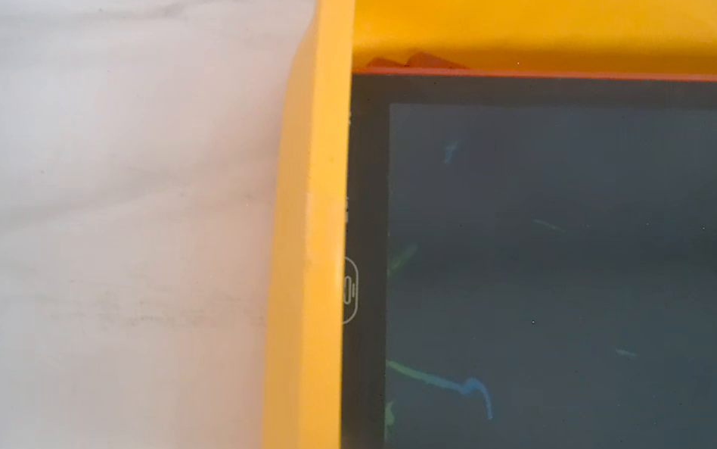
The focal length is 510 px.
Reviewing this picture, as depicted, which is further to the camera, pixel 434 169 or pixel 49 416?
pixel 434 169

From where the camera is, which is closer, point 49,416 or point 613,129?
point 49,416

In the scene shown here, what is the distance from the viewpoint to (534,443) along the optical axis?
142 millimetres

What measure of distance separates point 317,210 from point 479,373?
0.08 m

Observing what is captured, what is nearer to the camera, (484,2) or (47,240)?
(47,240)

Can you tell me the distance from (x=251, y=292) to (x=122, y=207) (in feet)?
0.15

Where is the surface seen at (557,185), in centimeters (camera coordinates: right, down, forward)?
(6.1, -1.0, 16.6)

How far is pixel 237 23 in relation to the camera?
0.597ft

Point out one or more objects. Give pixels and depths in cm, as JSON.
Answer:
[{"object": "top writing tablet", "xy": [659, 319], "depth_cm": 15.4}]

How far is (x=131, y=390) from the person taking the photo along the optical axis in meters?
0.14

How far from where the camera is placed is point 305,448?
8.1 cm

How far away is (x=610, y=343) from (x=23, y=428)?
0.16m

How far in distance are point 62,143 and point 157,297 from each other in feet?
0.16

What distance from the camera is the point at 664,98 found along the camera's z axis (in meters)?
0.18

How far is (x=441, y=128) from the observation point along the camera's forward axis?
170 millimetres

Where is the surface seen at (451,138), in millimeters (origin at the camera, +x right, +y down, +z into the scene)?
(29, -25, 169)

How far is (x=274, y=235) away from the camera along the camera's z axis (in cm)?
16.1

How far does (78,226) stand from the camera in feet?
0.46
